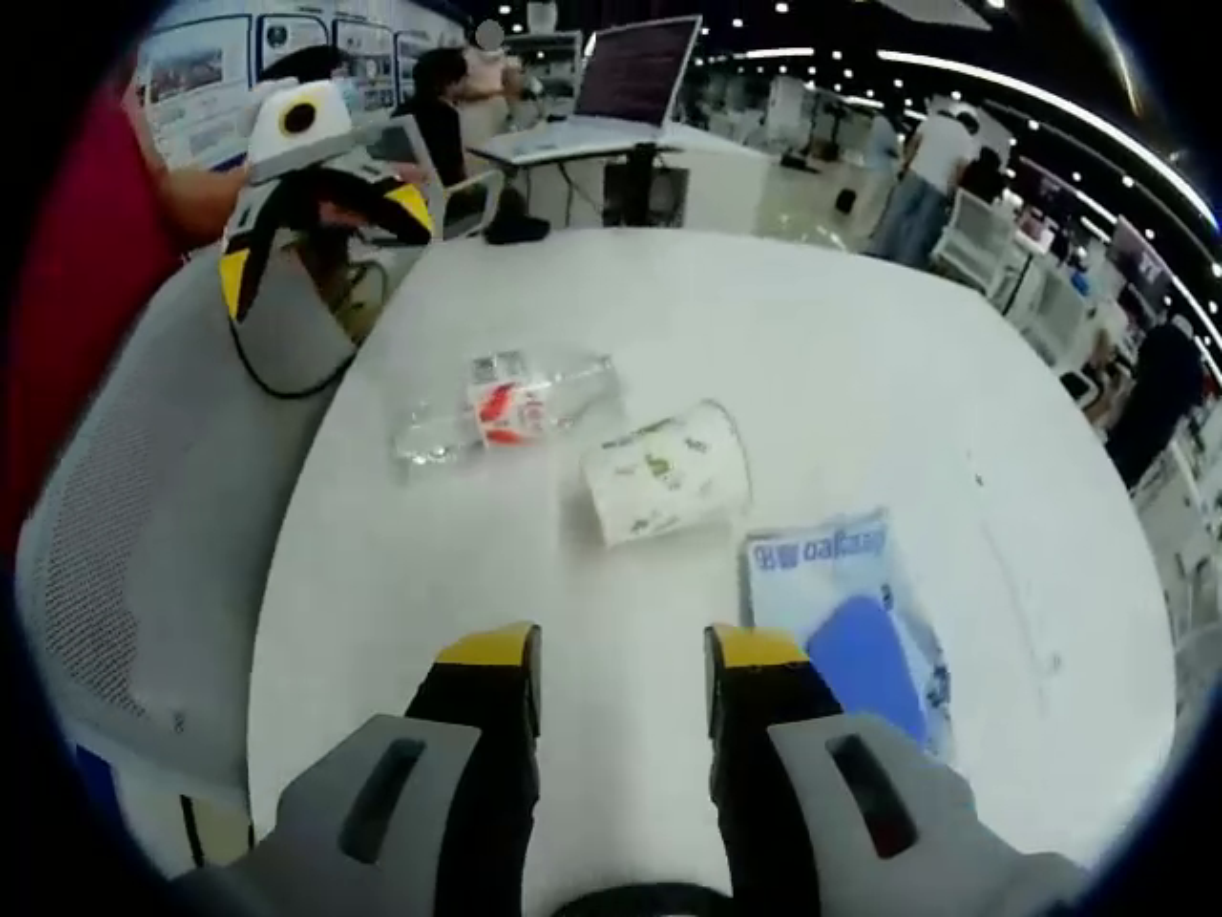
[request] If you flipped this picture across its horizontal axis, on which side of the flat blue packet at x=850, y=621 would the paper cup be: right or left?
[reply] left
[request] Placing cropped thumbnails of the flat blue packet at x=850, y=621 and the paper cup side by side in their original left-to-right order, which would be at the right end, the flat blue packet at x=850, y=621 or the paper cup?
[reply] the flat blue packet
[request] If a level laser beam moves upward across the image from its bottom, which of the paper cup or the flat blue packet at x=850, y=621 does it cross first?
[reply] the flat blue packet
